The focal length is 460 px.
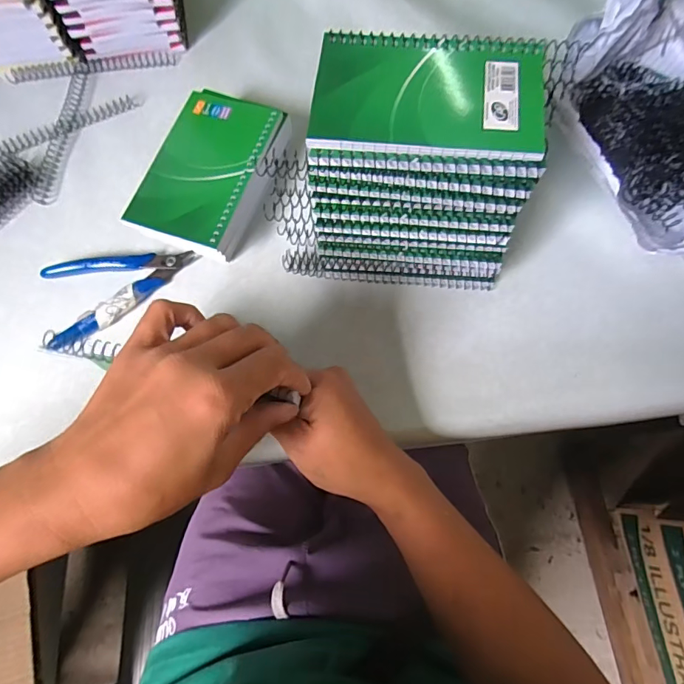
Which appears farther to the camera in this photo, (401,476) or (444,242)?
(444,242)

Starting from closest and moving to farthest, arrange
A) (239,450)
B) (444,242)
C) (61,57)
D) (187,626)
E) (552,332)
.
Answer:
(239,450)
(444,242)
(552,332)
(187,626)
(61,57)

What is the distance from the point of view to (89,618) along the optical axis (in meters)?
1.033

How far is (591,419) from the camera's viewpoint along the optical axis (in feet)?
1.101

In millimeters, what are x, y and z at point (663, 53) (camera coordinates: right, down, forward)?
(282, -253, 403)

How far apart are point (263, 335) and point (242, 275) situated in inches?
5.86

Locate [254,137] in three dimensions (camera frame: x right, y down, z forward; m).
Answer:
(-0.069, -0.162, 0.365)

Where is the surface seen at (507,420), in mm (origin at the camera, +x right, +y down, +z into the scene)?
(120, 57, 334)

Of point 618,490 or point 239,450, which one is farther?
point 618,490

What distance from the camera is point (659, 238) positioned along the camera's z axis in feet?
1.155

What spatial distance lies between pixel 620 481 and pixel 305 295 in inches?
33.00

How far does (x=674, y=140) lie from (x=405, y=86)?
0.776 ft

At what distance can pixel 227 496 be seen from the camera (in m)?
0.480

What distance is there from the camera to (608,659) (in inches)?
37.96

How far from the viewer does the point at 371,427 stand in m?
0.286

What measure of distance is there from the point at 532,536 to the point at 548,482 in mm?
128

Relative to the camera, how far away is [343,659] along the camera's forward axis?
32.9 cm

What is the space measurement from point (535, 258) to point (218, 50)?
1.181ft

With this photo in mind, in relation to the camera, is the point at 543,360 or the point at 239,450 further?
the point at 543,360

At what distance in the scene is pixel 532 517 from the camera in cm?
106.4

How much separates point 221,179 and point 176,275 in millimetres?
85

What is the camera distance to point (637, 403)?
0.334 m

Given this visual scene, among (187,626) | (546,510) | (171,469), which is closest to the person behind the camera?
(171,469)
